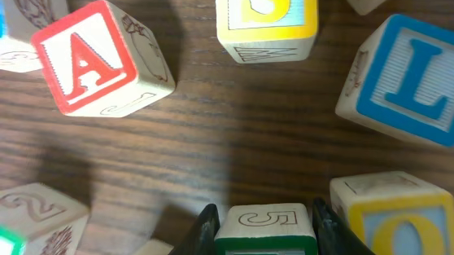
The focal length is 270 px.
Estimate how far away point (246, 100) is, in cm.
10.8
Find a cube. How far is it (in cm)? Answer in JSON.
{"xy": [107, 73], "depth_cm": 8.2}
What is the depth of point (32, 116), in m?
0.118
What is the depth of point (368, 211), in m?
0.075
